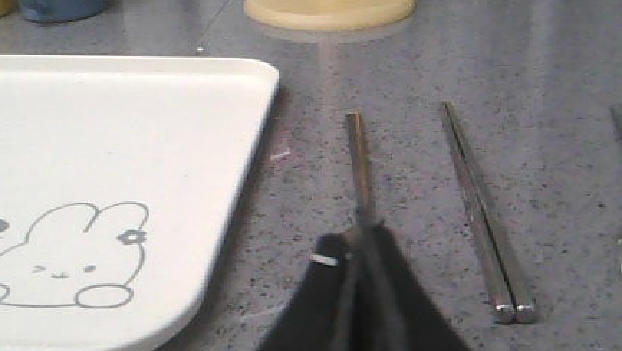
Is the gripper going to be short of the chopsticks @ (481, 213) even after moving 8 centimetres in the direction it points?
Options: Yes | No
Answer: Yes
What's the depth to the fork @ (358, 166)?
Options: 16.2 centimetres | 35.0 centimetres
Answer: 35.0 centimetres
how far forward must the claw go to be level with the tray @ (62, 180)
Options: 9.9 centimetres | 20.3 centimetres
Answer: 20.3 centimetres
